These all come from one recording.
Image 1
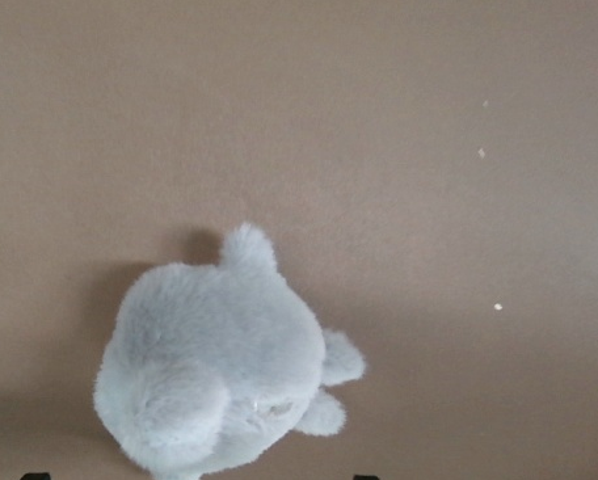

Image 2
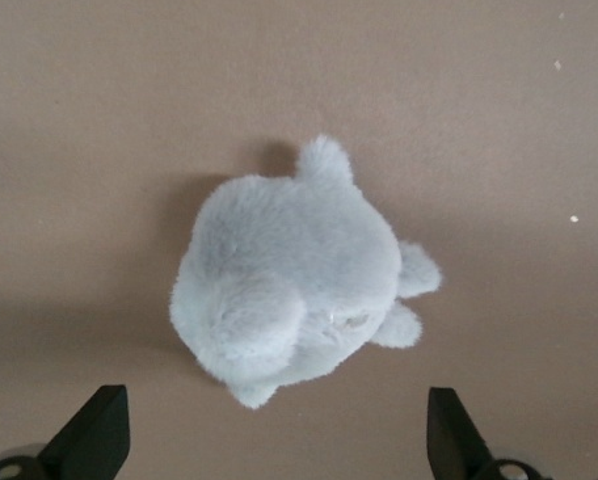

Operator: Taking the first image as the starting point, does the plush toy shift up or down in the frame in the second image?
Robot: up
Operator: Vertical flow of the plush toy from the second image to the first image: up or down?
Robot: down
